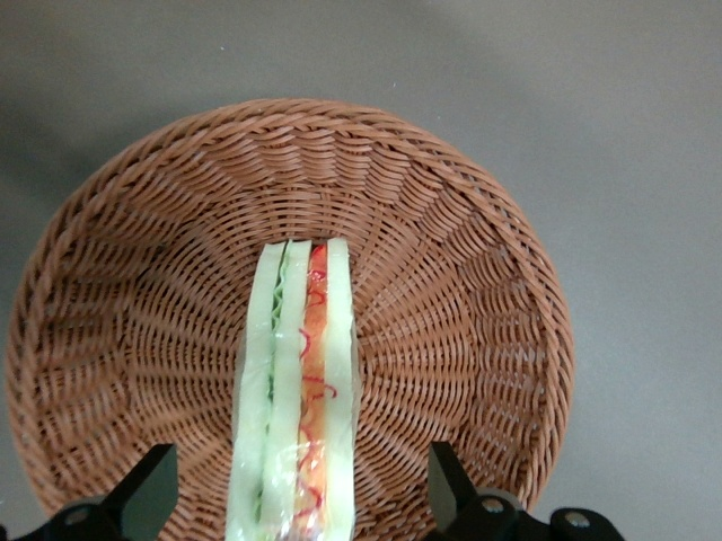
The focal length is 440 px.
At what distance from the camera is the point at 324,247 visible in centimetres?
23.3

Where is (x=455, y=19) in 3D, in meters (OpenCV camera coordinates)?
(0.056, -0.158, 0.267)

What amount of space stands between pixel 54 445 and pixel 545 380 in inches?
10.10

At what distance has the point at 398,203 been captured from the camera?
10.06 inches

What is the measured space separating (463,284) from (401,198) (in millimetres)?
67

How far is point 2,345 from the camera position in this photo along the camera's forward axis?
25.4 cm

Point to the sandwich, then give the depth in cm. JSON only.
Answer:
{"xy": [300, 395], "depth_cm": 19.3}

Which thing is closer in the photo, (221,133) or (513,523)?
(513,523)

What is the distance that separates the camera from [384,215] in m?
0.26

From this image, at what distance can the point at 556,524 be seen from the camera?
97 millimetres

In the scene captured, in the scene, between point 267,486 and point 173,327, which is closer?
point 267,486

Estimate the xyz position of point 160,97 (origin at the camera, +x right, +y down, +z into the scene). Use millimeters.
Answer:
(-121, -106, 258)

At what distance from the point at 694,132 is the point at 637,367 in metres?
0.16

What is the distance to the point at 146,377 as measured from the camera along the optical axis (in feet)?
0.83

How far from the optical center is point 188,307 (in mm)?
253

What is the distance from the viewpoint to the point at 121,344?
0.25 meters

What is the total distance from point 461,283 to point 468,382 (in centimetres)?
6.3

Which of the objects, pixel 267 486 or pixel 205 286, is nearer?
pixel 267 486
